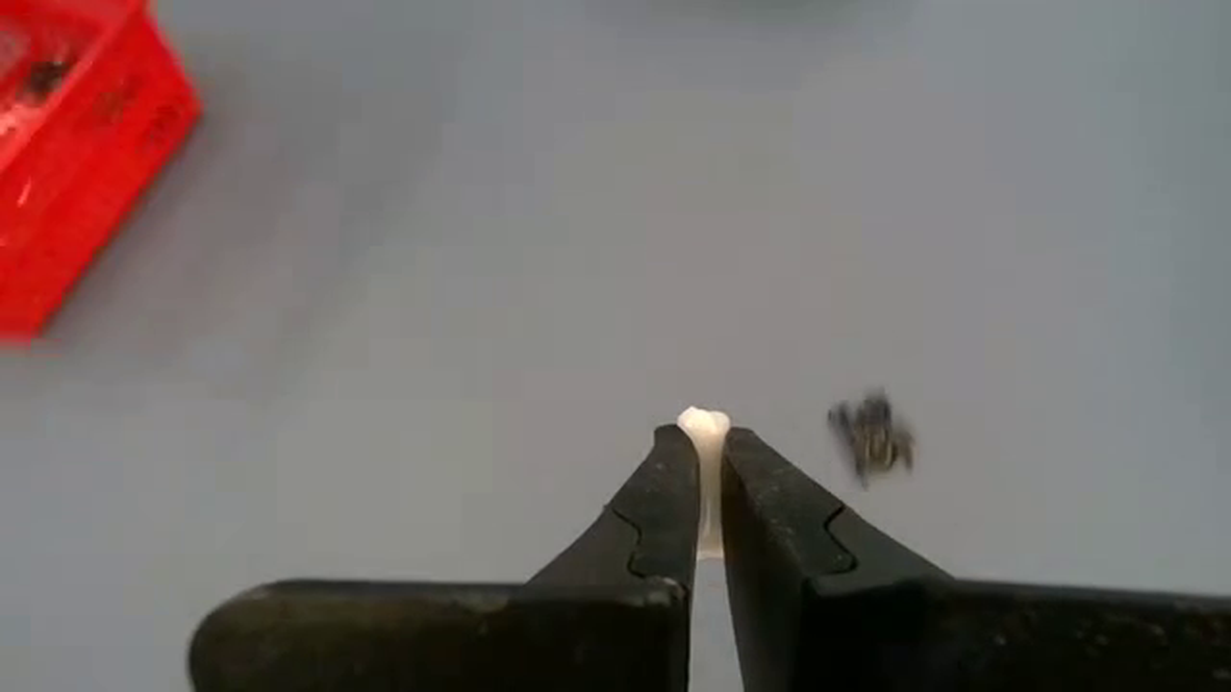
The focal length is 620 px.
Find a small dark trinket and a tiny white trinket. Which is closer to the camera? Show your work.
Small dark trinket: pixel (872, 437), depth ~ 22.4 cm
Tiny white trinket: pixel (701, 425), depth ~ 10.4 cm
Compare the depths: 10.4 < 22.4
Answer: tiny white trinket
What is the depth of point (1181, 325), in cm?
23.6
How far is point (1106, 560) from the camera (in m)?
0.211
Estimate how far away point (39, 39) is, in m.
0.280
